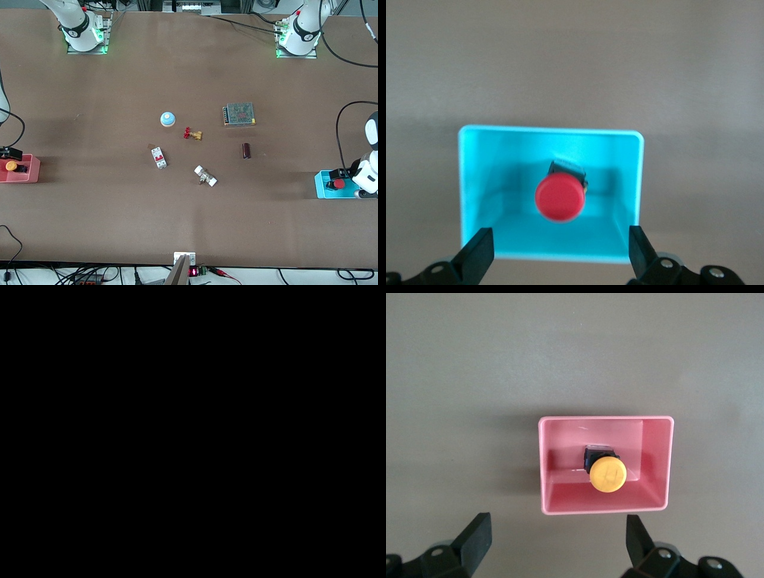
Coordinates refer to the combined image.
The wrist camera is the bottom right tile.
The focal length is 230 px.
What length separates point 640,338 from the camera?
0.976 ft

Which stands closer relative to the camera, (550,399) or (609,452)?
(609,452)

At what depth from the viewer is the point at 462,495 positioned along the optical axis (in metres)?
0.316

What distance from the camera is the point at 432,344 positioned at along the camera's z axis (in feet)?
0.919

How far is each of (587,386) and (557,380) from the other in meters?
0.039

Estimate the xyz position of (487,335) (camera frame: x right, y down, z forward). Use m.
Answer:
(-0.107, -0.124, 0.283)

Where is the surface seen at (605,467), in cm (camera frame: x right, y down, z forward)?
(3.2, 3.3, 23.8)

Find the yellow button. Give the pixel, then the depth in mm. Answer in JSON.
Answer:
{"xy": [608, 474], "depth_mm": 239}

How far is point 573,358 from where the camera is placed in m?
0.296

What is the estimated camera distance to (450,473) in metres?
0.309

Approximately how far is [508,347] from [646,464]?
0.769 feet

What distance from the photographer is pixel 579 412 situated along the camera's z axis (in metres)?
0.308

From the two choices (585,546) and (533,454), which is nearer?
(533,454)

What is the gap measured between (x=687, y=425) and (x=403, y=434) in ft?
1.256

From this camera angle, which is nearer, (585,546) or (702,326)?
(702,326)

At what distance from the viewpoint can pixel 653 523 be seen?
346 millimetres

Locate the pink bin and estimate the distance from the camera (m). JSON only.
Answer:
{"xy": [658, 448], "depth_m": 0.278}

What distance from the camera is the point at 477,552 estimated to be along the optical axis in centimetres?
12.8

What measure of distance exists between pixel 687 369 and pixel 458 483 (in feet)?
1.138
